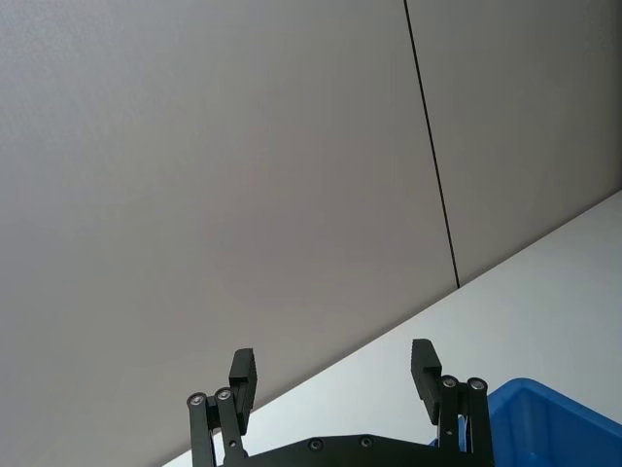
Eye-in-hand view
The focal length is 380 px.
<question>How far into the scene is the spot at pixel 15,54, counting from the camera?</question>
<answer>30.4 cm.</answer>
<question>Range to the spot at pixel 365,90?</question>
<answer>44.8 cm.</answer>
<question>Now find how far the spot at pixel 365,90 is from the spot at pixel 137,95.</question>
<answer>24.7 cm.</answer>
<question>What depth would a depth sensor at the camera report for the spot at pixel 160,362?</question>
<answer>39.3 cm.</answer>
